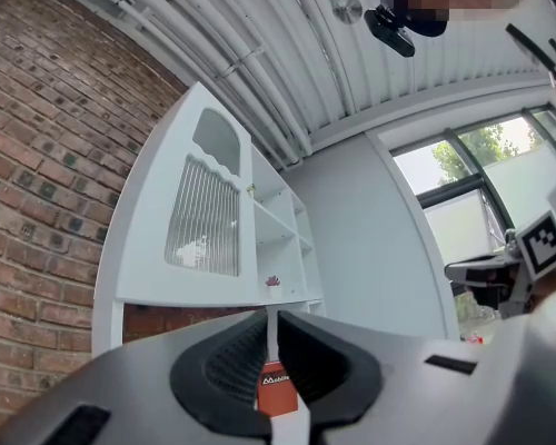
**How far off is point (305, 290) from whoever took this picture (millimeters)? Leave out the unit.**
731

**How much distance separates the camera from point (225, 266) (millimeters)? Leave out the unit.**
336

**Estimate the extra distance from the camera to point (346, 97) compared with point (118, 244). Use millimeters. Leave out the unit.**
1224

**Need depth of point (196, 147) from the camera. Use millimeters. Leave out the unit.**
360

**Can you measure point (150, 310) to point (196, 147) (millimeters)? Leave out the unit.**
499

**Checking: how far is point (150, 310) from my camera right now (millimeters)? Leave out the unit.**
403

